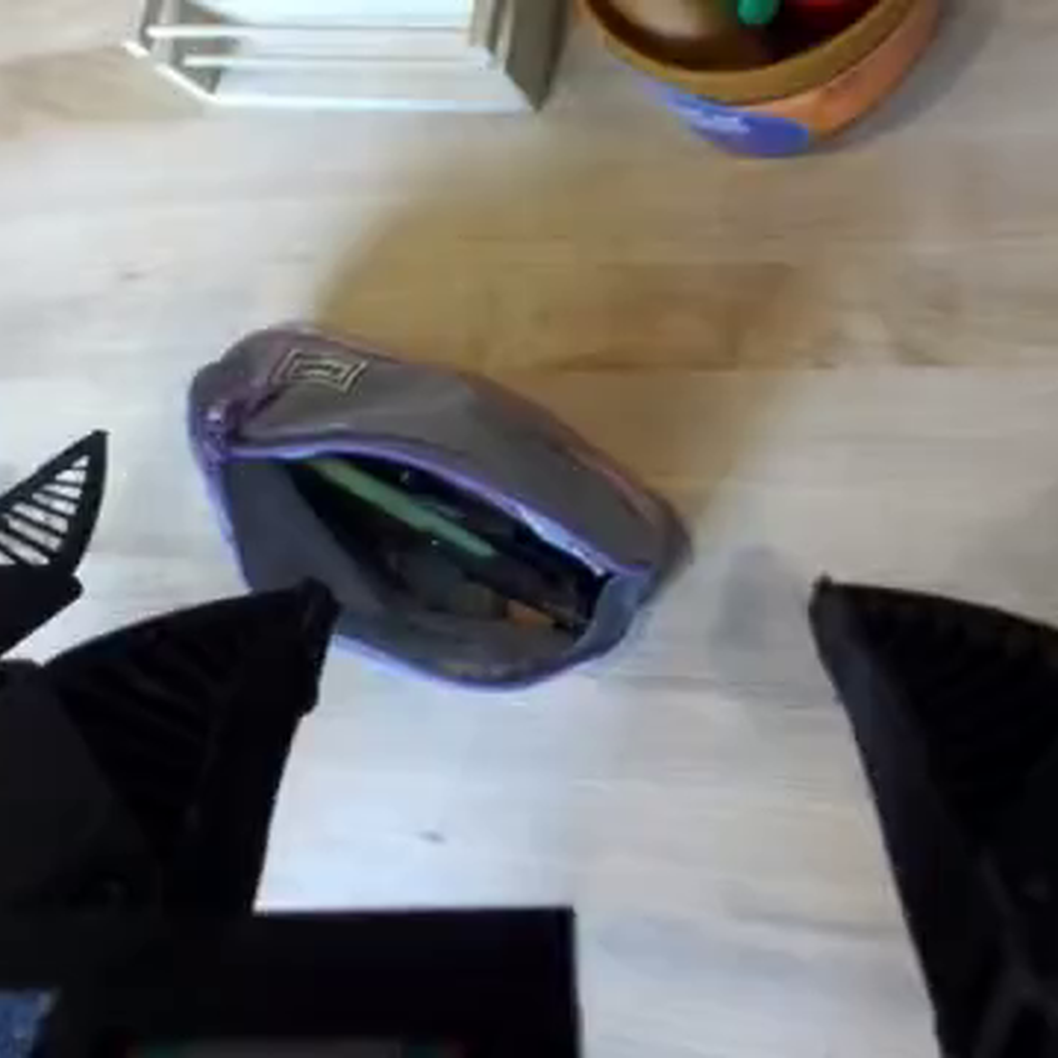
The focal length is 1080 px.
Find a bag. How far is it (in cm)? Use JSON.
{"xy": [474, 468], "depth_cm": 38.5}
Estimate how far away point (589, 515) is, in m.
0.401
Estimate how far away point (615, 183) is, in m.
0.479
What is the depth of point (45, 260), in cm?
58.6
